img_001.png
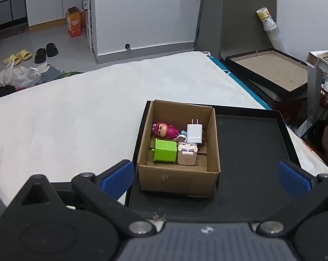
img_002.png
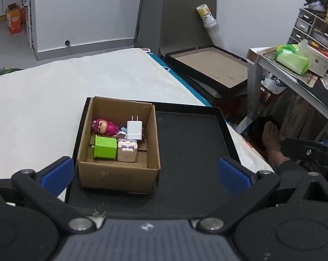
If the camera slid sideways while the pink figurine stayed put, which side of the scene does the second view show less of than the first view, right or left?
left
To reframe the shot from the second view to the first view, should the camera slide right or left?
left
